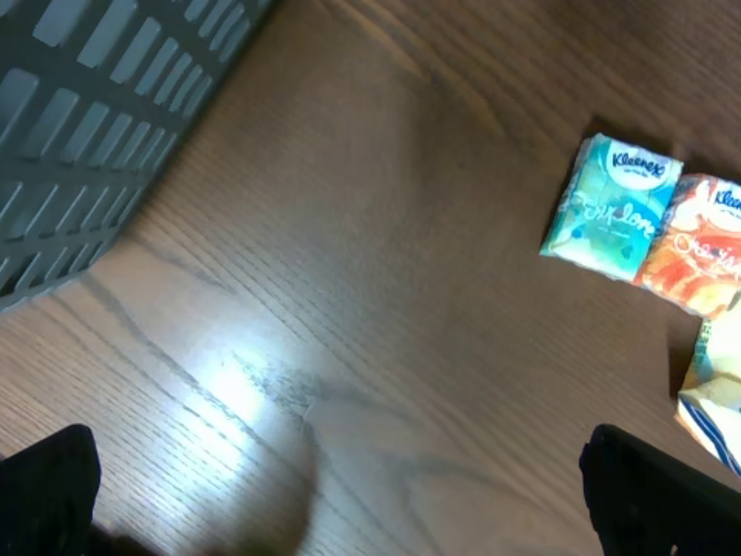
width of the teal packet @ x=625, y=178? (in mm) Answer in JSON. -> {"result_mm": 53}
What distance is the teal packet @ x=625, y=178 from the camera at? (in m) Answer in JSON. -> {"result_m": 0.281}
